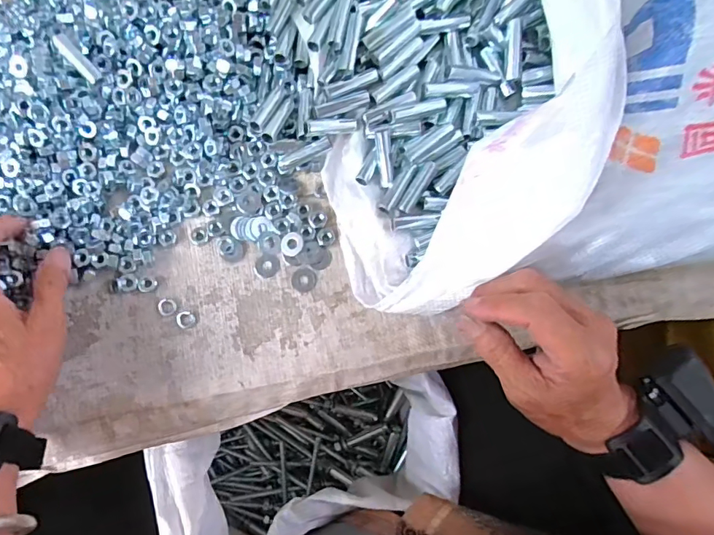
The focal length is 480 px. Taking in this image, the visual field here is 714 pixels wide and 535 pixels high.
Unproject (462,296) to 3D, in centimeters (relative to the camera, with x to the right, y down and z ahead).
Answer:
(6.8, 2.0, 33.1)

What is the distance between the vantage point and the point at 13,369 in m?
0.283

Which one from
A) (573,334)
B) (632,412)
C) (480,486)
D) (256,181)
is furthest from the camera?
(480,486)

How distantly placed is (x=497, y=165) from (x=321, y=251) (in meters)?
0.141

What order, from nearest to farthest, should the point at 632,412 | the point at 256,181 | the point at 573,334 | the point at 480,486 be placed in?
1. the point at 573,334
2. the point at 632,412
3. the point at 256,181
4. the point at 480,486

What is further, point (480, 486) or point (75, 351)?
point (480, 486)

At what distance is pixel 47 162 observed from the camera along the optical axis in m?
0.345

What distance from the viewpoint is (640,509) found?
0.336 metres

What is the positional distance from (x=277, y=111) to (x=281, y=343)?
0.596 ft

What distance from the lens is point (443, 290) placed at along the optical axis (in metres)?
0.337

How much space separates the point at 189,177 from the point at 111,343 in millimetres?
144

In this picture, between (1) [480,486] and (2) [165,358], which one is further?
(1) [480,486]

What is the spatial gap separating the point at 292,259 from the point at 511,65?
0.728 ft

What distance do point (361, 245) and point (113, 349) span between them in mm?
208

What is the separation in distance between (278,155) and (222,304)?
0.411 feet

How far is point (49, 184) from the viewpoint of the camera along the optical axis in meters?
0.343

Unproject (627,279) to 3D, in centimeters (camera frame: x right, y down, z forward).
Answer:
(20.4, 1.0, 39.6)

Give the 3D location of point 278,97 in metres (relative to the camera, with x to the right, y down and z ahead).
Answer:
(-0.063, -0.134, 0.378)

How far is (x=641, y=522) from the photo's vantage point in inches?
13.40

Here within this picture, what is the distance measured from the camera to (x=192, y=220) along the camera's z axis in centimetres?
37.3

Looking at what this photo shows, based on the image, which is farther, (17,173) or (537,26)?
(537,26)

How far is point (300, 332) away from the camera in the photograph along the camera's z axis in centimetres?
36.9

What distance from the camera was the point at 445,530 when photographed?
1.237 feet
